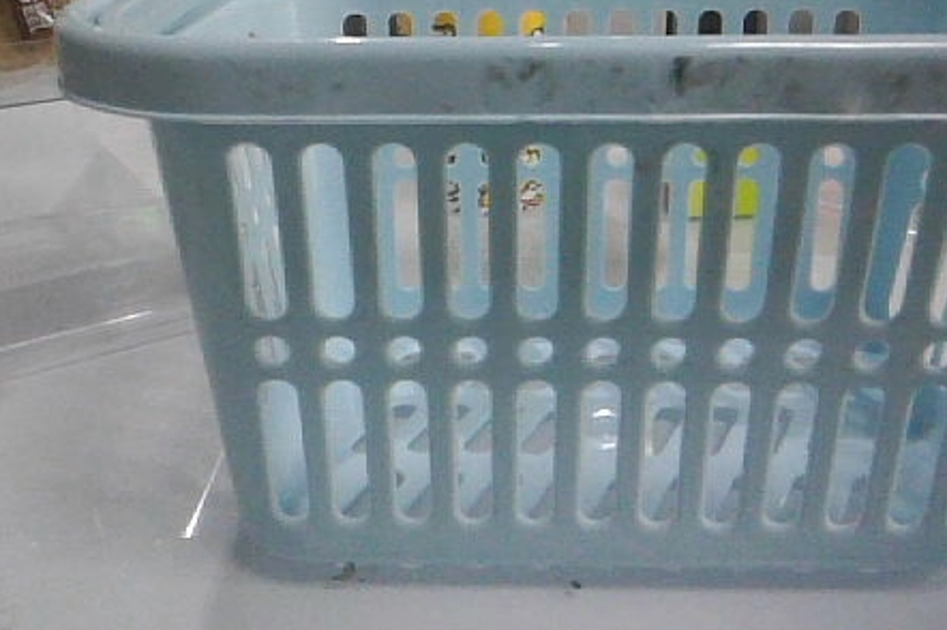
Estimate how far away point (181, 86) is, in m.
0.250
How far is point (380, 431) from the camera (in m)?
0.316
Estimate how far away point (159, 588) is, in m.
0.347
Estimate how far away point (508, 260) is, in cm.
29.0
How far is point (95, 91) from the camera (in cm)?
26.1
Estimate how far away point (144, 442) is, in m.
0.425
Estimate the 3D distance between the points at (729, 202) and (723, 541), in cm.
11.7
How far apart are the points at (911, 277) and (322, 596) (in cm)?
20.7
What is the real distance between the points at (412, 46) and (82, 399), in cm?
28.6
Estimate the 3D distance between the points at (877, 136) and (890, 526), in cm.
13.1
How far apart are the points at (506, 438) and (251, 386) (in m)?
0.077
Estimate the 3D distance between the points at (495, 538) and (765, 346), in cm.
10.6
